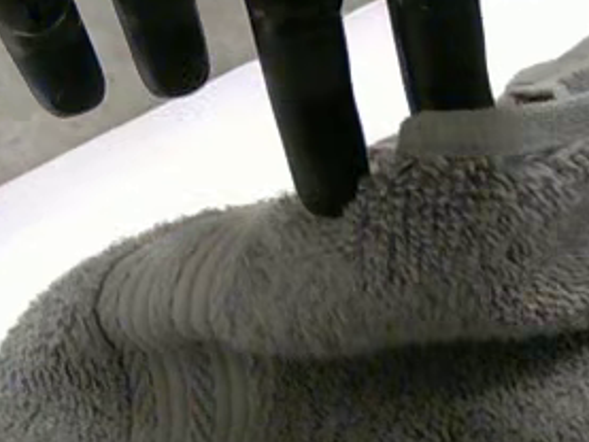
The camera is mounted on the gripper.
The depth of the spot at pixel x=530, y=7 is 607 mm.
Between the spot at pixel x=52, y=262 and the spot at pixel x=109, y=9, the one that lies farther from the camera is the spot at pixel x=109, y=9.
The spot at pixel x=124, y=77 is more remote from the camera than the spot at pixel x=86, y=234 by 181 mm.
